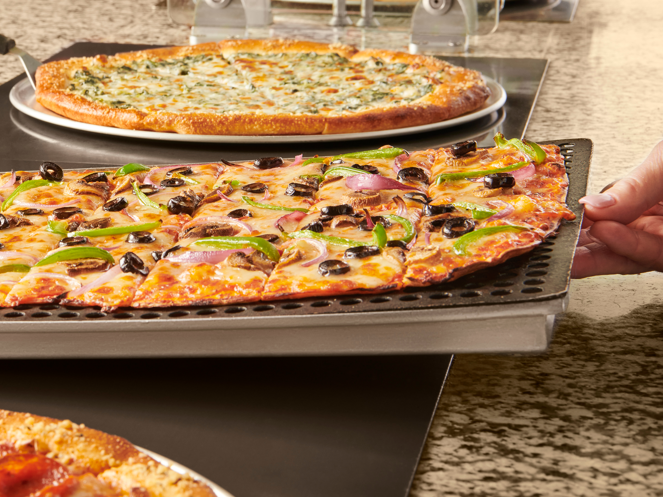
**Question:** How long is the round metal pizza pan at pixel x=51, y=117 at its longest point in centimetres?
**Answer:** 37.5

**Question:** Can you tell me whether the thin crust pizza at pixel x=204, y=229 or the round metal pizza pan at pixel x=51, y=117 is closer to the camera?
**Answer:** thin crust pizza

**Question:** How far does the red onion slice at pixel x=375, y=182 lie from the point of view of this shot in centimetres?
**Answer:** 96.6

